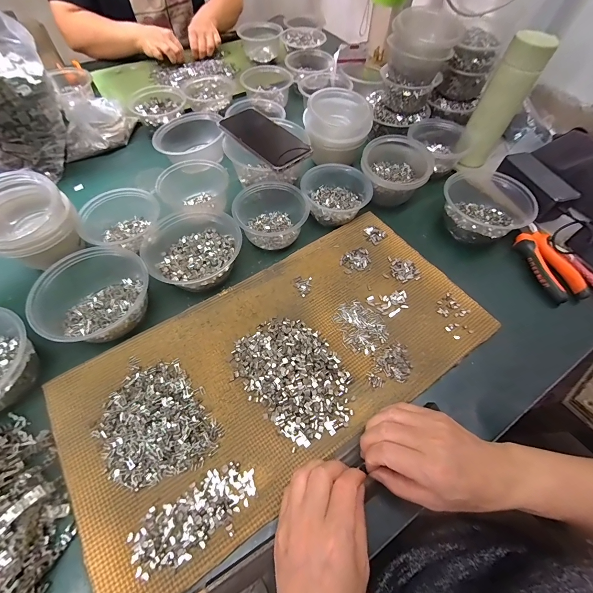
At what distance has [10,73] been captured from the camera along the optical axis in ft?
1.492

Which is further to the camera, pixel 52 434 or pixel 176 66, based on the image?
pixel 176 66

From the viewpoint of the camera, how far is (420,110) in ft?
1.910

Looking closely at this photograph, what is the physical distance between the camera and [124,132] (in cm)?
60.7

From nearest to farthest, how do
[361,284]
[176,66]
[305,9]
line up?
[361,284], [176,66], [305,9]

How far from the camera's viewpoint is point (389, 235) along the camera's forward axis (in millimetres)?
484

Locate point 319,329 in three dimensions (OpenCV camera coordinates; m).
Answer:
(0.031, 0.045, 0.398)

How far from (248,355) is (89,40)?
0.924 meters

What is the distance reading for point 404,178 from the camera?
501 millimetres

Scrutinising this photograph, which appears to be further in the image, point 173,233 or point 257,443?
point 173,233

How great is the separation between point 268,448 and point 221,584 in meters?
0.113

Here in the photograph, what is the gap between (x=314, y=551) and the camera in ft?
0.733

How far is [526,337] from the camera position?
54.5 centimetres

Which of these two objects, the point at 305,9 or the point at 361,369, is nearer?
the point at 361,369

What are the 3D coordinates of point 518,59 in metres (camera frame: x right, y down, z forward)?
(0.338, -0.361, 0.450)

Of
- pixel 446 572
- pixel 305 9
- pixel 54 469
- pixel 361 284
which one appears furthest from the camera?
pixel 305 9

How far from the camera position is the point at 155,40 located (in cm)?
71.2

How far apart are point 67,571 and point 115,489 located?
0.070 m

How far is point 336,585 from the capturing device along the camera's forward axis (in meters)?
0.211

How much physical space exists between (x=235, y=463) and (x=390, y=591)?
0.660 ft

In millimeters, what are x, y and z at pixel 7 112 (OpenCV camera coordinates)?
(-453, -288, 464)

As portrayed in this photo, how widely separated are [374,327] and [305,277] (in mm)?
123

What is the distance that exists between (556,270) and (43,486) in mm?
703
